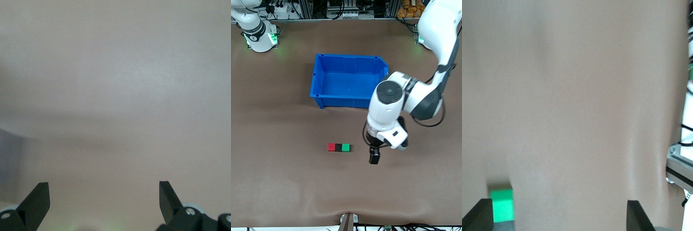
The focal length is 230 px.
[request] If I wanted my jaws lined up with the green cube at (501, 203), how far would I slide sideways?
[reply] 11.2 cm to the left to line up with the green cube at (501, 203).
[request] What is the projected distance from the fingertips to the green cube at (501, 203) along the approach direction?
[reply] 20.7 cm along the approach axis.
